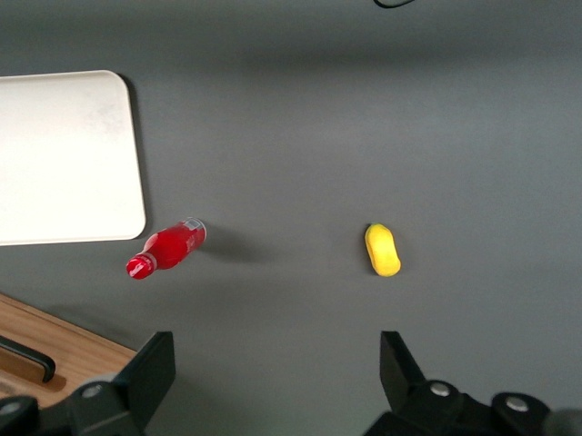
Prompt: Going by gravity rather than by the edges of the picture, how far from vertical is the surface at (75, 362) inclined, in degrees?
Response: 12 degrees.

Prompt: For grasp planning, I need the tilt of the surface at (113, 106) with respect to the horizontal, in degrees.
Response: 0 degrees.

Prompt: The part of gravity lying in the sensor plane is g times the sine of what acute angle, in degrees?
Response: 10 degrees.

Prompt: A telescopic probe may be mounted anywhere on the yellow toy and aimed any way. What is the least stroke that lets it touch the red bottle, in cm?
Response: 25.1 cm.

